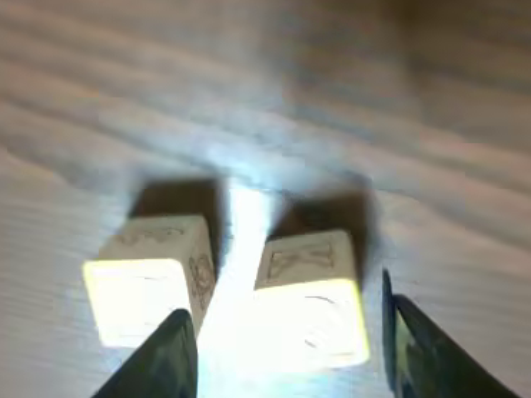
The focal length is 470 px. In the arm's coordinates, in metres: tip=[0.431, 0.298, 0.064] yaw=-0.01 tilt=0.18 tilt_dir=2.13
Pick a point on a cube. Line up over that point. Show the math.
Cube: at (305, 324)
Spot straight below the gripper: (297, 218)
Offset right in the image ≈ 0.005 m
Offset up in the image ≈ -0.021 m
Image right, in the arm's axes = (cos(yaw), sin(yaw)) = (cos(-0.01), sin(-0.01)) = (1.000, -0.010)
Image up, in the arm's axes = (-sin(yaw), cos(yaw)) = (0.010, 1.000)
Move = offset right × image right + offset up × image up = 0.005 × (1.000, -0.010) + (-0.021) × (0.010, 1.000) = (0.005, -0.021) m
New position = tip + move = (0.431, 0.298) + (0.005, -0.021) = (0.436, 0.277) m
Distance to move = √(0.005² + (-0.021)²) = 0.022 m
Lined up before moving (within 0.02 m)? 0.022 ≥ 0.02, so no
